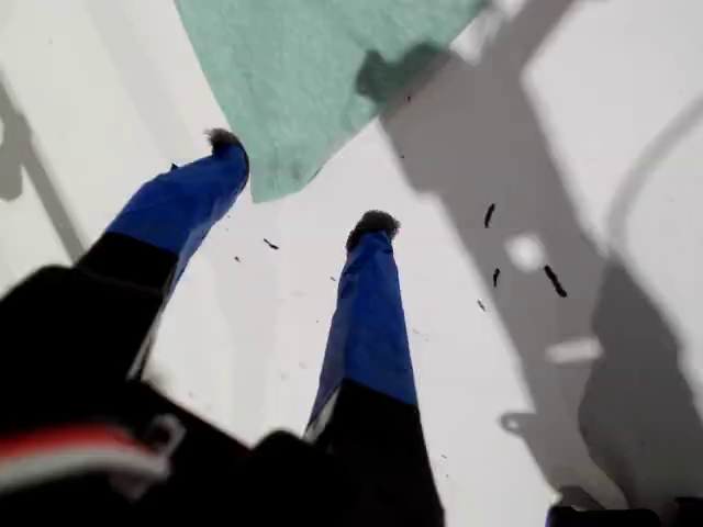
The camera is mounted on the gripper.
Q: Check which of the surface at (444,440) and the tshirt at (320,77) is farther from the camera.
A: The surface at (444,440).
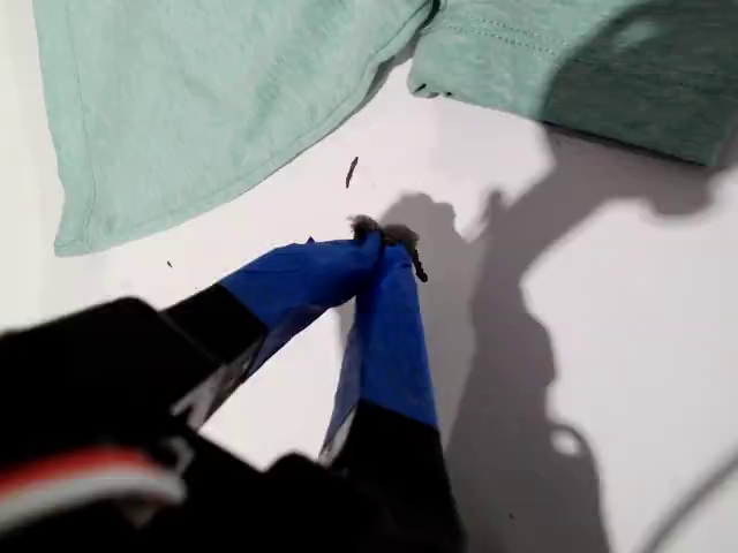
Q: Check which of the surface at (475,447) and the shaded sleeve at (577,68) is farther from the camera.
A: The surface at (475,447).
